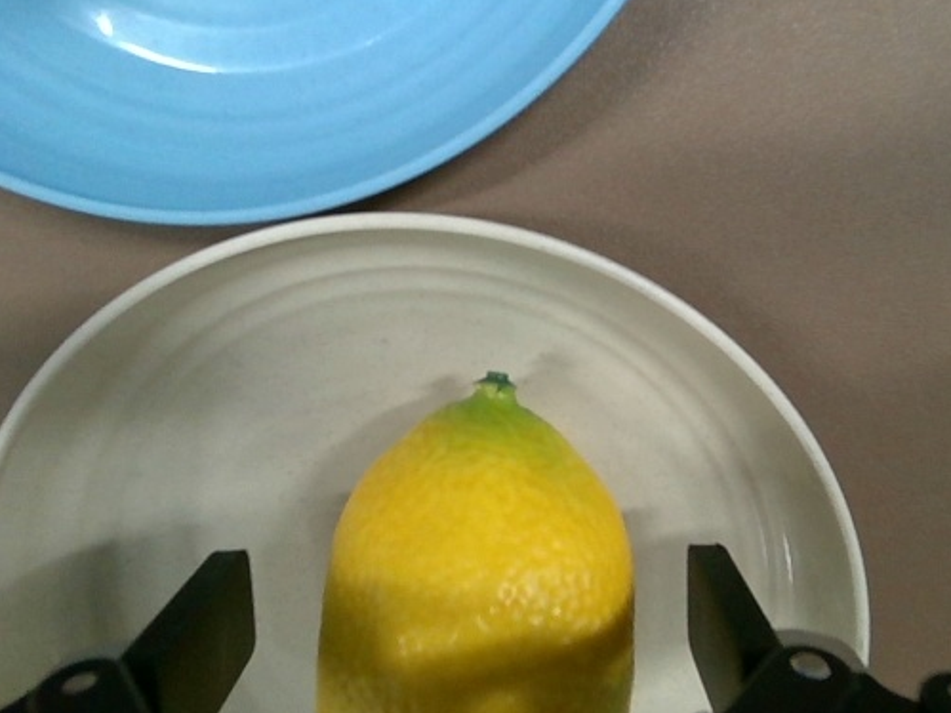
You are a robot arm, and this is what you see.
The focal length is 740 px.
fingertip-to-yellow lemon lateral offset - right by 4 mm
